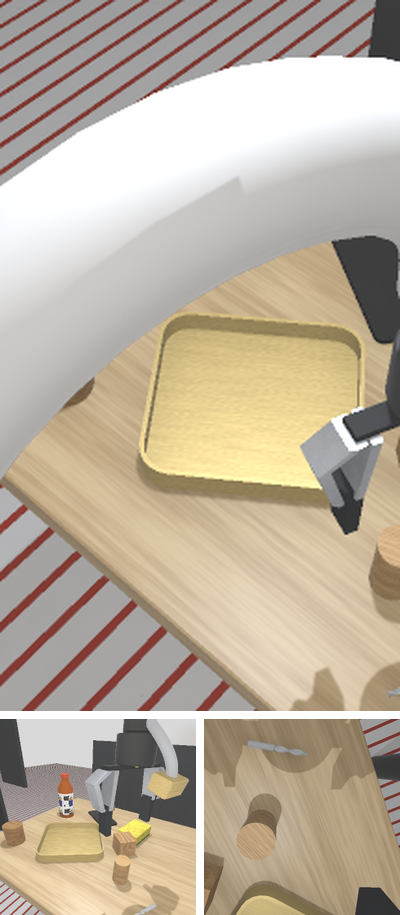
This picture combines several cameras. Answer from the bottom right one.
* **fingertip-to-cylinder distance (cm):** 10
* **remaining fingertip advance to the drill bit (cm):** 15
